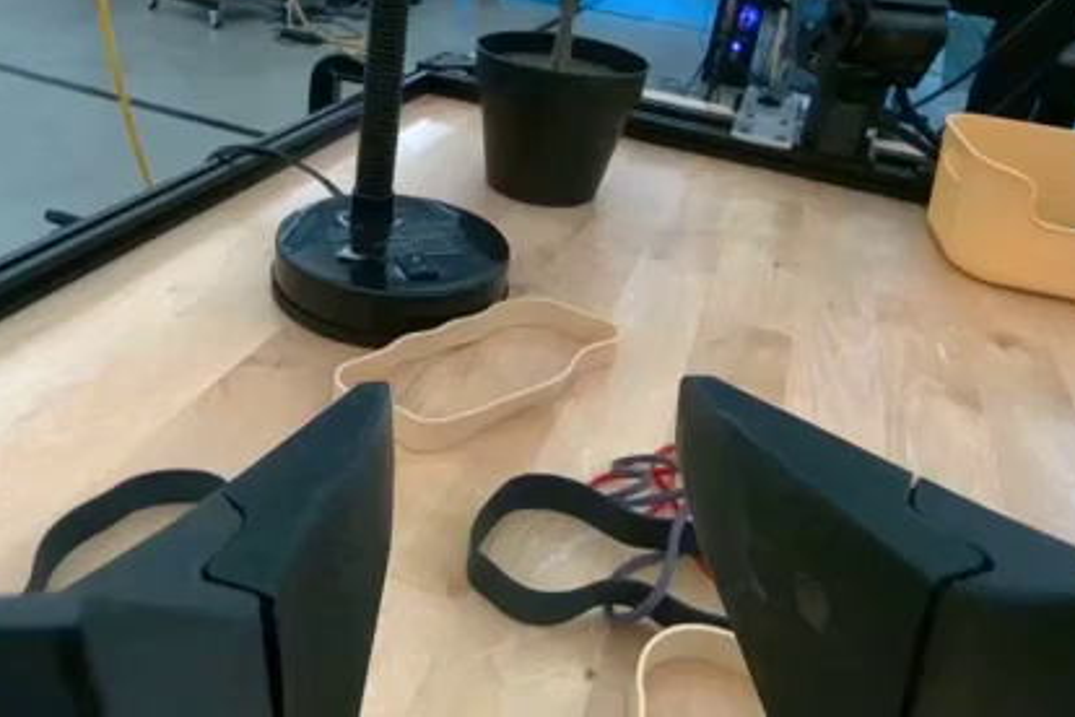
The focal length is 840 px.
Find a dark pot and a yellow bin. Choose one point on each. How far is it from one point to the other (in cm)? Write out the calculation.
Dark pot: pixel (554, 110), depth ~ 54.0 cm
Yellow bin: pixel (1021, 235), depth ~ 51.1 cm
Offset in the image plane ~ 29.5 cm
Depth offset = 54.0 - 51.1 = 2.9 cm
Distance = sqrt(offset in the image plane**2 + depth offset**2) = sqrt(29.5**2 + 2.9**2) = 29.6 cm
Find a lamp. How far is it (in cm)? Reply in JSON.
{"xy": [390, 263], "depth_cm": 42.3}
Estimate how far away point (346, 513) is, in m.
0.08
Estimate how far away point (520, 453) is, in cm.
34.7
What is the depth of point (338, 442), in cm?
8.5
